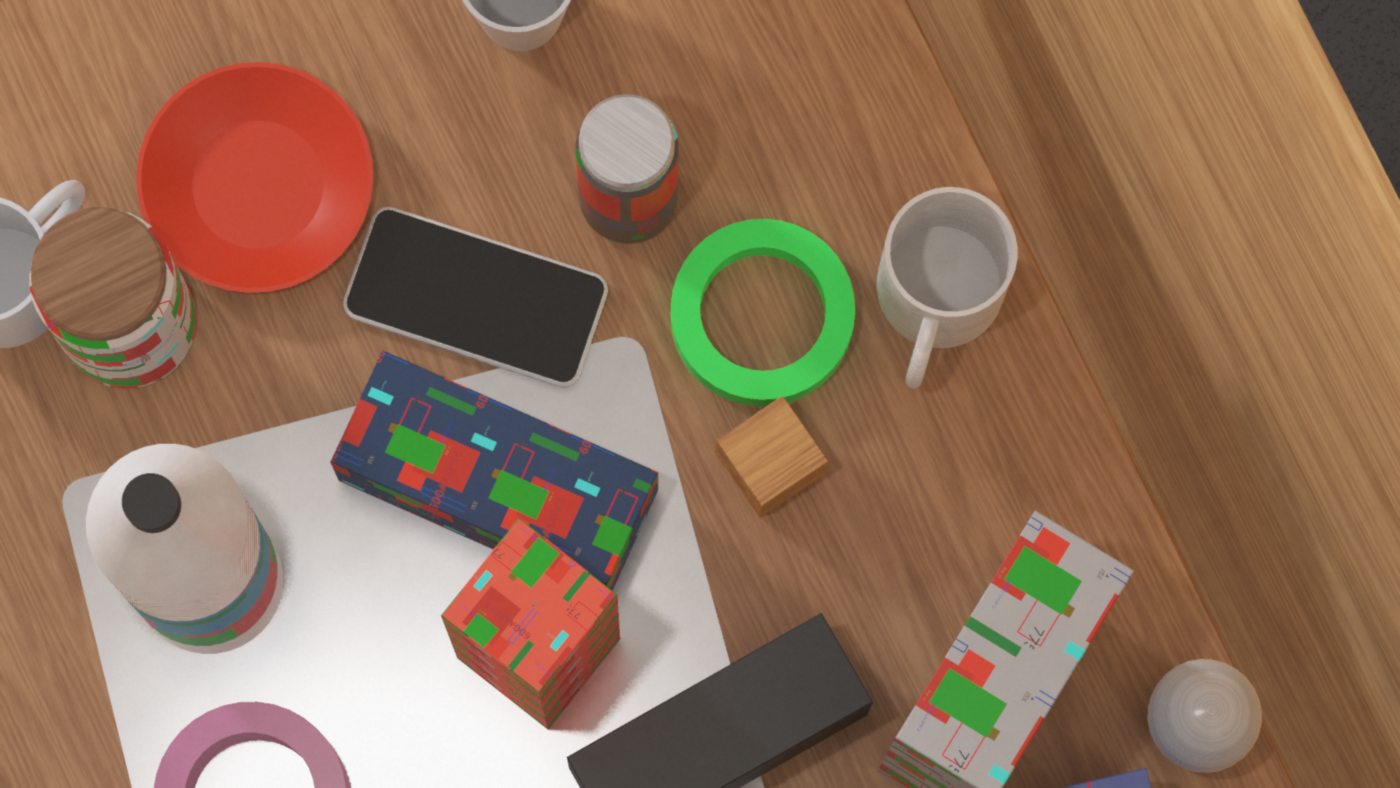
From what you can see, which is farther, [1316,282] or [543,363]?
[543,363]

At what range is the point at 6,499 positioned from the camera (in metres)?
2.582

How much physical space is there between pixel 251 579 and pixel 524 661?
6.76 inches

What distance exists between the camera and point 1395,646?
250.7cm

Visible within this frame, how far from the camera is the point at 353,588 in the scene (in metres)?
2.573

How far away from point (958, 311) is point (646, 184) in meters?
0.199

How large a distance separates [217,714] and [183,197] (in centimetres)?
32.3

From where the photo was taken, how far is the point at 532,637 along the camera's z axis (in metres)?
2.367

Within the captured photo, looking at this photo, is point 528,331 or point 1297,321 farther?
point 528,331

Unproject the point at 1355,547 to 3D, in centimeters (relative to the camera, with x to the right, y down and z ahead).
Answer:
(38.1, 8.9, 249.3)

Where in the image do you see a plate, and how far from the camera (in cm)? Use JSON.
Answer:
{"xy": [255, 177], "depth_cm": 261.5}

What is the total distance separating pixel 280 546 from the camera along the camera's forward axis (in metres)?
2.578

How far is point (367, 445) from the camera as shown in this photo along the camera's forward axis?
2517 millimetres

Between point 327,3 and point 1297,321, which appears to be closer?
point 1297,321

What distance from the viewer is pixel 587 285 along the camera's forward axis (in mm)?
2600

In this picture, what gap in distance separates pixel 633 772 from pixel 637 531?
0.521ft

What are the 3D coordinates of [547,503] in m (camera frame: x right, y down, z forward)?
(-0.089, 0.064, 2.512)

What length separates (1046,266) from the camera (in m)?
3.047
